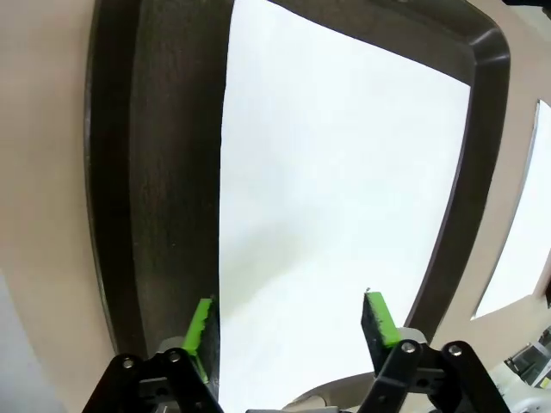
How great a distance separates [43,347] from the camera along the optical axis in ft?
0.606

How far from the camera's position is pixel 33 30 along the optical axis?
116mm

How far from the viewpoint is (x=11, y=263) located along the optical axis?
0.158m

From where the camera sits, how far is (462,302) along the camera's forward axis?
0.323 m

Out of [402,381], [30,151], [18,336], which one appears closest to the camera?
[402,381]

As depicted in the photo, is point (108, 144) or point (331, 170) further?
point (331, 170)

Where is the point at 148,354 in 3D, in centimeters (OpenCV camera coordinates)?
(-9.5, 10.9, 20.4)

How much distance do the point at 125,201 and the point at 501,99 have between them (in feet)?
0.948

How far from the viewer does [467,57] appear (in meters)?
0.197

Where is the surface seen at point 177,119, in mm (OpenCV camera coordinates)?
(-52, -49, 158)

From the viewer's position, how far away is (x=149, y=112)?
0.151 metres

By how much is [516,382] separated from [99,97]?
107.7cm

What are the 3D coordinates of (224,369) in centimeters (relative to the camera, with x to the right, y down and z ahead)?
(-4.2, 13.4, 23.4)

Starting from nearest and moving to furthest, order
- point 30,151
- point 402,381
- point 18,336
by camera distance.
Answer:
point 402,381 < point 30,151 < point 18,336

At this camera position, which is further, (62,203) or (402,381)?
(62,203)

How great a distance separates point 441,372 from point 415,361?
0.013 metres

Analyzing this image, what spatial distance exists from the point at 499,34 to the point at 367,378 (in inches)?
14.33

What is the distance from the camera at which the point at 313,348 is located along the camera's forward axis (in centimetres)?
25.6

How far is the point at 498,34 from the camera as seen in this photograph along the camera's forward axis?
174 millimetres

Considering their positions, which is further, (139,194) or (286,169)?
(286,169)

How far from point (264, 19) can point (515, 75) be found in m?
0.268

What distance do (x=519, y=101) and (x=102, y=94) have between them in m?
0.369

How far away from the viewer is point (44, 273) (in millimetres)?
168
